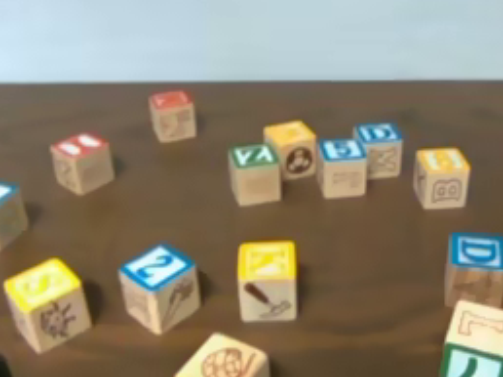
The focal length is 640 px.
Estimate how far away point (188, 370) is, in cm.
27.6
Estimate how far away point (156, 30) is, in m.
0.591
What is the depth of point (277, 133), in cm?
46.0
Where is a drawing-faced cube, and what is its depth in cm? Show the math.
Position in the image: (160, 276)
Endpoints: (125, 308), (195, 268)
Apparent size = sqrt((195 - 125)^2 + (308 - 268)^2) = 81 px
Physical size ≈ 4.4 cm
Distance from the camera = focal length * physical size / apparent size = 640 * 4.4 / 81 = 34.8 cm
